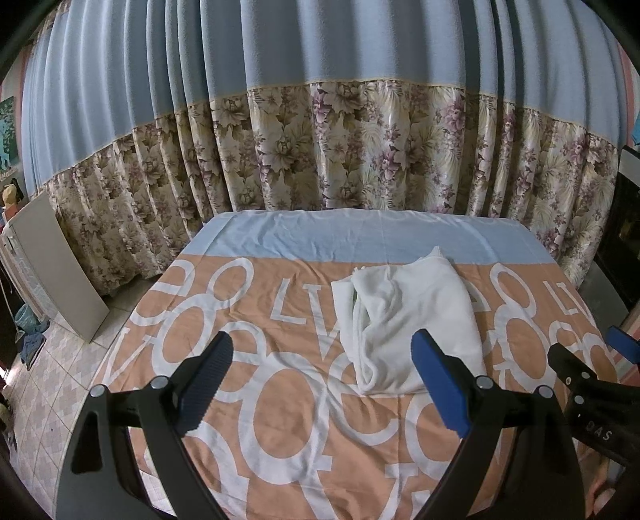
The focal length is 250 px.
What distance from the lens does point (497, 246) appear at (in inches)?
20.13

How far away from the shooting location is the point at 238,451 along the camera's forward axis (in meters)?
0.222

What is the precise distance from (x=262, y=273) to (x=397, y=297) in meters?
0.280

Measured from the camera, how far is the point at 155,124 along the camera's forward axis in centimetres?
68.1

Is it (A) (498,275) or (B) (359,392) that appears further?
(A) (498,275)

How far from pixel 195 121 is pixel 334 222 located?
0.636m

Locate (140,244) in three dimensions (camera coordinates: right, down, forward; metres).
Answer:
(-1.093, -0.106, 1.205)

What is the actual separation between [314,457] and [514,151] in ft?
3.367

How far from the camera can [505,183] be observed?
0.662 m

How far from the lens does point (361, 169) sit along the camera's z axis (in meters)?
0.869

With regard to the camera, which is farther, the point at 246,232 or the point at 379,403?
the point at 246,232

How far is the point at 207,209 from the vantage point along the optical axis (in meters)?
0.930

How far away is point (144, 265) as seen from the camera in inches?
51.05

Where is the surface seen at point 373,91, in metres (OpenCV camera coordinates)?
(0.172, -0.546, 0.637)

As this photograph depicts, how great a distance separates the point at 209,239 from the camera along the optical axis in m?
0.621

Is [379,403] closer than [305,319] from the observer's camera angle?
Yes

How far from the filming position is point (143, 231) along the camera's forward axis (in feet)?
3.535

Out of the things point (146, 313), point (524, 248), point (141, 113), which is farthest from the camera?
point (141, 113)

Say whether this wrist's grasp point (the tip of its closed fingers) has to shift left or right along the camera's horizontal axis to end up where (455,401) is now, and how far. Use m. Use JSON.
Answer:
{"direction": "right", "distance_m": 0.047}

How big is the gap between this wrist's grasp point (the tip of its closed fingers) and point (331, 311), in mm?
283

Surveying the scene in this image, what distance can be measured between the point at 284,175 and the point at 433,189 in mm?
539

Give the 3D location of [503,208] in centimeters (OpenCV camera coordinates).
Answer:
(72.7, -21.3, 76.4)

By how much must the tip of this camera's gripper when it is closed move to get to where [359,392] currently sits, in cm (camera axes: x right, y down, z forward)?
(5.2, 13.5, 15.5)

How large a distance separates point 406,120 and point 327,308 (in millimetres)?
627

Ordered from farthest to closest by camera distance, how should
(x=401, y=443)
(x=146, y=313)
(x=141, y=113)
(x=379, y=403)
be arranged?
(x=141, y=113) → (x=146, y=313) → (x=379, y=403) → (x=401, y=443)

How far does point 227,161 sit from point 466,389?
94.8cm

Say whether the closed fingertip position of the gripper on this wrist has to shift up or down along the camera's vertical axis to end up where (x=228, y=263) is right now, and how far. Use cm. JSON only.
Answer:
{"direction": "up", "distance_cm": 3.2}
